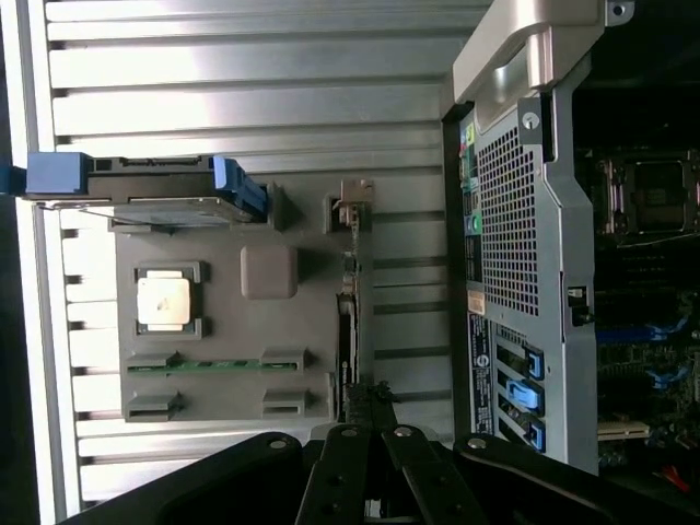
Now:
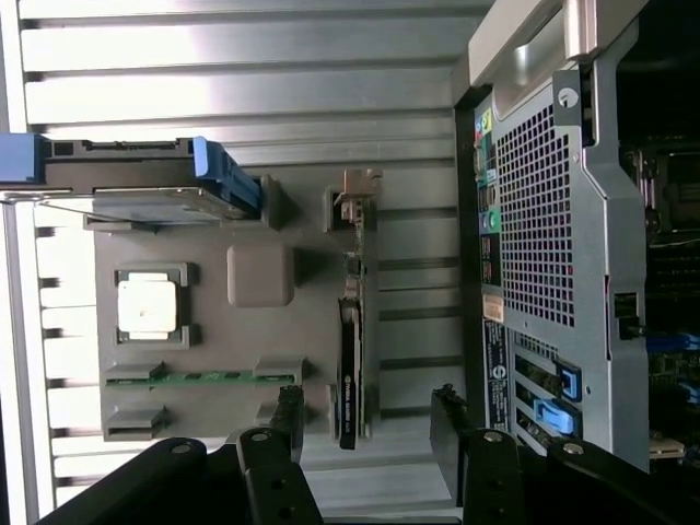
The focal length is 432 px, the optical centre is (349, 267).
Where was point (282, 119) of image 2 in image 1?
[286, 131]
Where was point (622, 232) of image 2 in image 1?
[574, 235]
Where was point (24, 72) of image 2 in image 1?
[52, 89]
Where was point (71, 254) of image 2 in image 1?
[93, 253]
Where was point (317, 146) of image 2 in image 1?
[317, 155]
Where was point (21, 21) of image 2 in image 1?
[49, 42]
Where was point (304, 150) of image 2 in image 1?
[306, 159]
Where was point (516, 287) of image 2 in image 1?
[494, 283]
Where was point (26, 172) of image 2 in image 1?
[73, 184]
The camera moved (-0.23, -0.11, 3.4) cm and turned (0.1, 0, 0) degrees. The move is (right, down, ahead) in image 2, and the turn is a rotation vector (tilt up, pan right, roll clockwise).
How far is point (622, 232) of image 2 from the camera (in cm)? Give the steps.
Same point in image 1: (574, 235)
Lens distortion: small
Without the rotation = (574, 235) rotated by (-0.1, 0, 0) degrees = (574, 236)
Disparity in x = 574 - 622 = -48 px
Pixels from centre = 574 - 349 = 225 px
Depth = (focal length * move right - pixels from centre * move ahead) / disparity = (432 * (-0.23) - 225 * 3.4) / (-48) = (-99.36 - 765) / (-48) = -864.36 / (-48) = 18.0 cm
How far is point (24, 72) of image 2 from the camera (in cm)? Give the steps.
Same point in image 1: (52, 89)
Lens distortion: small
Without the rotation = (52, 89) rotated by (-0.1, 0, 0) degrees = (52, 90)
Disparity in x = 52 - 24 = 28 px
Pixels from centre = 52 - 349 = -297 px
Depth = (focal length * move right - pixels from centre * move ahead) / disparity = (432 * (-0.23) - (-297) * 3.4) / 28 = (-99.36 - (-1009.8)) / 28 = 910.44 / 28 = 32.5 cm
